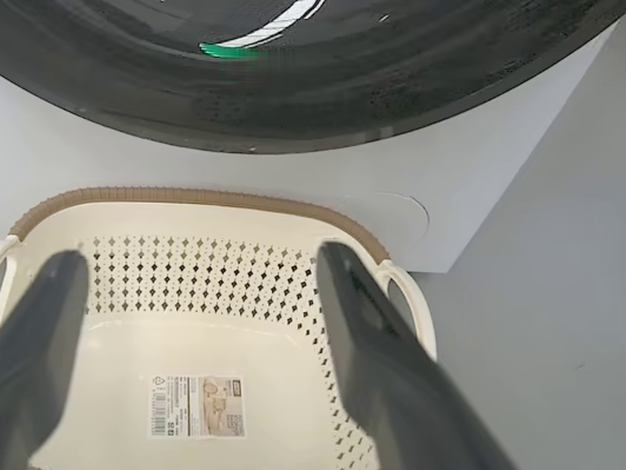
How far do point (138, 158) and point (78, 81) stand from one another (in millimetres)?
109

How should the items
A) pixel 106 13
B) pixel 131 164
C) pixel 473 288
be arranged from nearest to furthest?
pixel 106 13, pixel 131 164, pixel 473 288

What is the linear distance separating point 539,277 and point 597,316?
0.217ft

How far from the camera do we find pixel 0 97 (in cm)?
36.9

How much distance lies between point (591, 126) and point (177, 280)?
75.0 centimetres

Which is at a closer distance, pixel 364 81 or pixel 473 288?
pixel 364 81

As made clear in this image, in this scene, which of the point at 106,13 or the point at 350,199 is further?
the point at 350,199

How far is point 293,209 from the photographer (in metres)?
0.468

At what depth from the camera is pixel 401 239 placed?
574 millimetres

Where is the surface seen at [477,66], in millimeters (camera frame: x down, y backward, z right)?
(-105, -370, 101)

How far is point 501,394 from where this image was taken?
0.580 m

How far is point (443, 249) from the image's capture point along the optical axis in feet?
1.966

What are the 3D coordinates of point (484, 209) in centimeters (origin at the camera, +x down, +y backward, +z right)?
(-2.4, -55.6, 15.2)

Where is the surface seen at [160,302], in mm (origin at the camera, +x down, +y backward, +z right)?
(62, -513, -138)

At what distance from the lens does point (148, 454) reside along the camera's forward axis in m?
0.443

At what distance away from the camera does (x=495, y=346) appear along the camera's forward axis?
2.014ft

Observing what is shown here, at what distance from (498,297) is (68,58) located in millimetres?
510

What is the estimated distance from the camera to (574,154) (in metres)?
0.892

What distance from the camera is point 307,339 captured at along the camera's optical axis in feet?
1.760

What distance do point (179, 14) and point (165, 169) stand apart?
156 millimetres

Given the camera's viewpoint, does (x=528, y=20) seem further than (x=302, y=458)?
No

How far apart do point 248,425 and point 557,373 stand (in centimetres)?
31.5

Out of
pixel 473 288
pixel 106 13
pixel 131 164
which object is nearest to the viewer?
pixel 106 13
